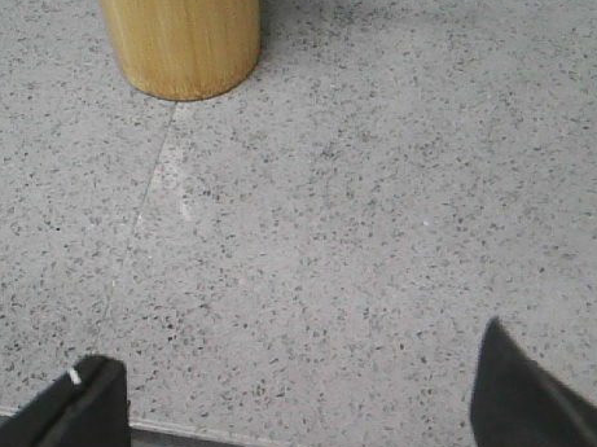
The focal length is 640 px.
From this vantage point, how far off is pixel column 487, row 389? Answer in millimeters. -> 108 mm
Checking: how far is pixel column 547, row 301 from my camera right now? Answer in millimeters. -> 280 mm
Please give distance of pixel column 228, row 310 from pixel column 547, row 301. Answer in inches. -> 5.4 in
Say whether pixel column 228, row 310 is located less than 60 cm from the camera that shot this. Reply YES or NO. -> YES
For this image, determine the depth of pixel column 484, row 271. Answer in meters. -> 0.287 m
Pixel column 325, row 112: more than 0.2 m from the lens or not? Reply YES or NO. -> YES
